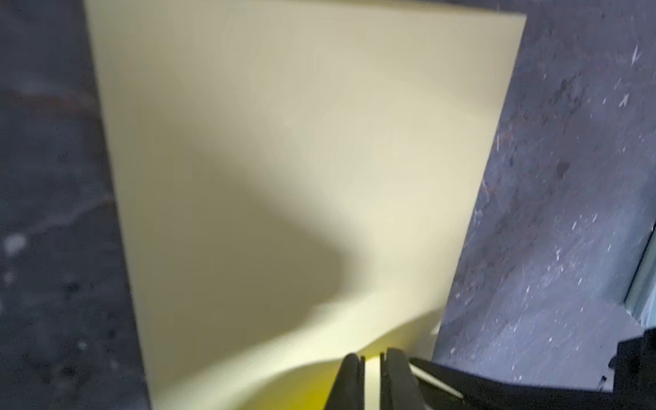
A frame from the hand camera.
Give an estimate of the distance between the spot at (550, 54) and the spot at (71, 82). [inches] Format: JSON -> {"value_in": 5.4}
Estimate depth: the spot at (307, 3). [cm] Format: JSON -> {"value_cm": 6.6}
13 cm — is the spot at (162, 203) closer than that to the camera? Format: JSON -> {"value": true}
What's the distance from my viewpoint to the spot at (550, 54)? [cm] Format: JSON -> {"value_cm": 12.4}
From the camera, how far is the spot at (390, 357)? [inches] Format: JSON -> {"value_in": 3.6}
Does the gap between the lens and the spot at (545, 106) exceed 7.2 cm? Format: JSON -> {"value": true}
